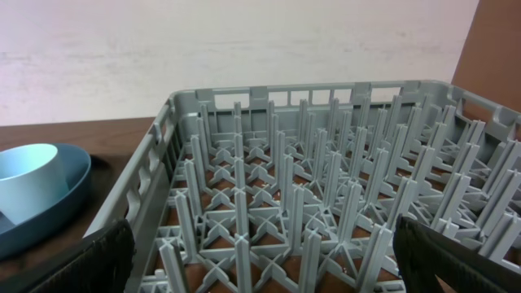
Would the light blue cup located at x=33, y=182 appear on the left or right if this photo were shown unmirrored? left
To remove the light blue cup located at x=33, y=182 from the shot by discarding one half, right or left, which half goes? left
